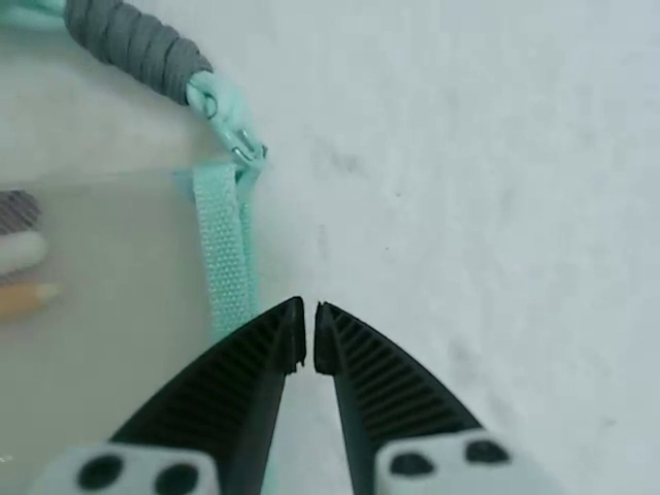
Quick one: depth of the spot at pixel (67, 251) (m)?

The z-distance from the camera to the spot at pixel (67, 251) is 0.159 m.

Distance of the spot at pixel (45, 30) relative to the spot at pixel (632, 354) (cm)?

Taking depth into account, the spot at pixel (632, 354) and the spot at pixel (45, 30) are 22.4 cm apart.

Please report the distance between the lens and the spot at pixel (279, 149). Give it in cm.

Relative to the camera, the spot at pixel (279, 149) sits at a depth of 15.4 cm.

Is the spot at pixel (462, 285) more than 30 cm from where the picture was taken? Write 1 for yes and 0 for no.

0

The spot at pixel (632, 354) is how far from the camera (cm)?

Seen from the camera, the spot at pixel (632, 354) lies at a depth of 16.0 cm.

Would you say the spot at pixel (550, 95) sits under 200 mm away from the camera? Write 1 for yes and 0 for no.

1

